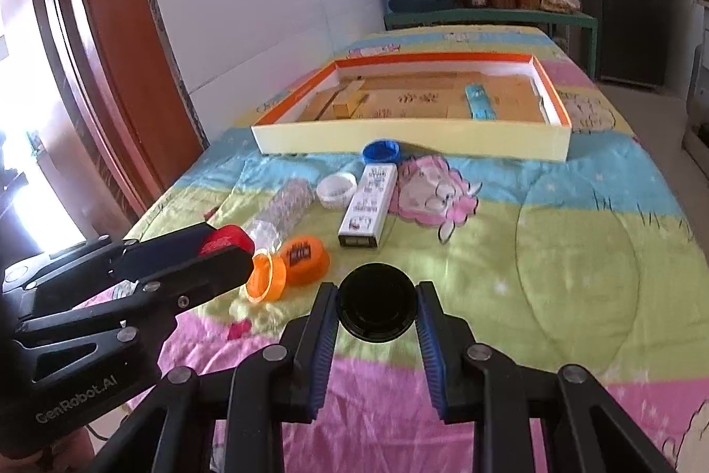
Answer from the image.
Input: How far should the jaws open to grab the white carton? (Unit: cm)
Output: Best guess: 2.7 cm.
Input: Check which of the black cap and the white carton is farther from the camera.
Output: Probably the white carton.
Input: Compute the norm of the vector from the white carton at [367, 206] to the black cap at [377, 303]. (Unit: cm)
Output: Around 10.5 cm.
